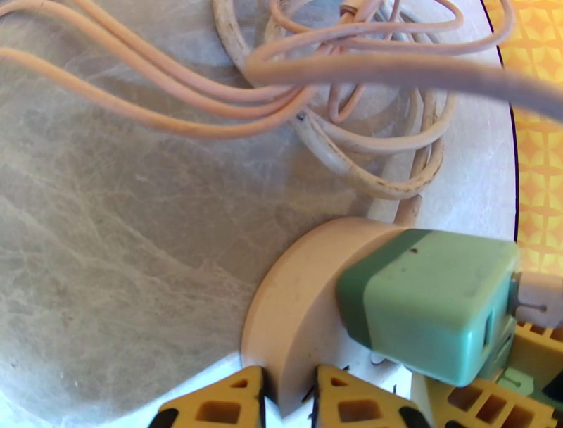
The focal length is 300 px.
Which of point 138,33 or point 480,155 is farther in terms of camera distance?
point 480,155

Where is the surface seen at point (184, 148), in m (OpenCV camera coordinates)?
(-0.029, -0.023, 0.081)

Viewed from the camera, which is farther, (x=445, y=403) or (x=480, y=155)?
(x=480, y=155)

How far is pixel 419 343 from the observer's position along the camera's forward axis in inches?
2.47

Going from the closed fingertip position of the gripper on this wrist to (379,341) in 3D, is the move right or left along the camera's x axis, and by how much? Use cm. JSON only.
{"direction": "right", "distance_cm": 2.5}

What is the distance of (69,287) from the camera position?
2.59 inches

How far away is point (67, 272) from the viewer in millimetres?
65

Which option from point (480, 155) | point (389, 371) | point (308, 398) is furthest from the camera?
point (480, 155)

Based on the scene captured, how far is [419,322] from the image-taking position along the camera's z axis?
0.201 feet

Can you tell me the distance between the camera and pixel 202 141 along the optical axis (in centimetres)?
8.4

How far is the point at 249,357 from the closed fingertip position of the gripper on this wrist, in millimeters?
15

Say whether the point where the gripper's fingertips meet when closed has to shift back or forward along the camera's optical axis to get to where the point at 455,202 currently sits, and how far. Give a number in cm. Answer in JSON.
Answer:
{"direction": "forward", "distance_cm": 9.9}

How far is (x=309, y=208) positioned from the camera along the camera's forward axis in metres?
0.110

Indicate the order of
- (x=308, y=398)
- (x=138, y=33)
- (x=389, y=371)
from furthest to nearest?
1. (x=389, y=371)
2. (x=308, y=398)
3. (x=138, y=33)

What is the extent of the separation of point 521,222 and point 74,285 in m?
0.613

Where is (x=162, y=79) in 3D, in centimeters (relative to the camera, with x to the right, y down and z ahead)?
(-3.3, -4.0, 6.9)

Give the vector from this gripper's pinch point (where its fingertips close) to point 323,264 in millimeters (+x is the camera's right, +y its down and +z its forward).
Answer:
(10, -36, 1)

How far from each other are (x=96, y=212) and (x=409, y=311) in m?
0.085

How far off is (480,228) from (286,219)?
22.6 cm

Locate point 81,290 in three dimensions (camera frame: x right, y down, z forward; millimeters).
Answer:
(-58, 19, 68)

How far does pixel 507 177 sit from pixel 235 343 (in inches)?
14.89

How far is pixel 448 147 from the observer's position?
17.4 cm

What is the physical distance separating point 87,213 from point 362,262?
0.267 ft

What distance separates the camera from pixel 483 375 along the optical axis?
69 millimetres

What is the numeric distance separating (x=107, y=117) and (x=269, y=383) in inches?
3.61

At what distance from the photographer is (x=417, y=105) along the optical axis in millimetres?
145
